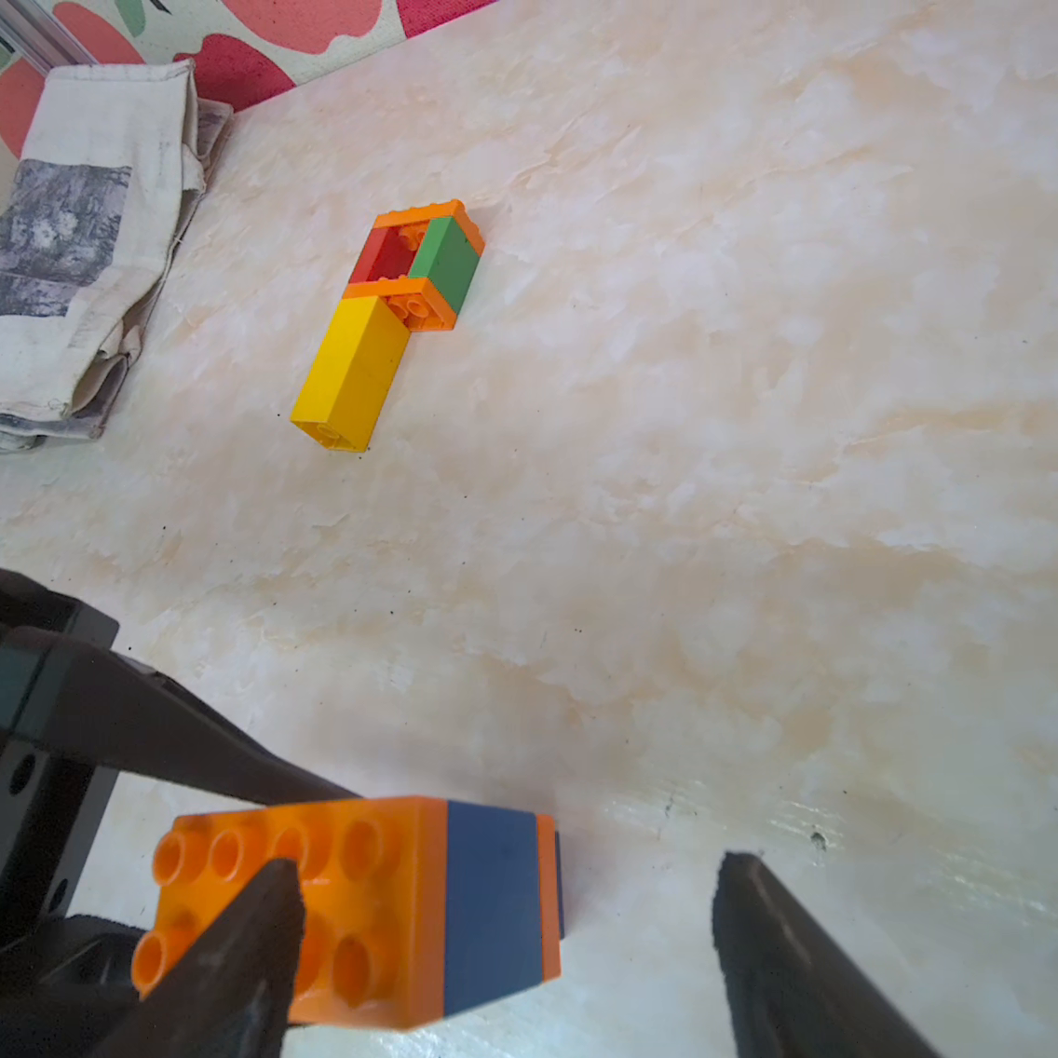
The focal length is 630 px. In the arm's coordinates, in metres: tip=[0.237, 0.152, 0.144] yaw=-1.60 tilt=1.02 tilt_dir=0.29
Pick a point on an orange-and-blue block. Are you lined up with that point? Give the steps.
Orange-and-blue block: at (375, 908)
Going straight down, the gripper lands at: (699, 895)
Gap right in the picture: about -0.034 m
Gap up in the picture: about -0.002 m
Picture right, in the arm's axes = (cos(yaw), sin(yaw)) = (cos(-1.60), sin(-1.60)) = (-0.029, -1.000)
Picture up, in the arm's axes = (-sin(yaw), cos(yaw)) = (1.000, -0.029)
Move = gap right * picture right + gap up * picture up = -0.034 * (-0.029, -1.000) + (-0.002) * (1.000, -0.029) = (-0.001, 0.034) m
New position = tip + move = (0.237, 0.152) + (-0.001, 0.034) = (0.236, 0.186) m
Distance to move = sqrt((-0.001)^2 + 0.034^2) = 0.034 m
Lined up (within 0.02 m)? 0.034 >= 0.02, so no
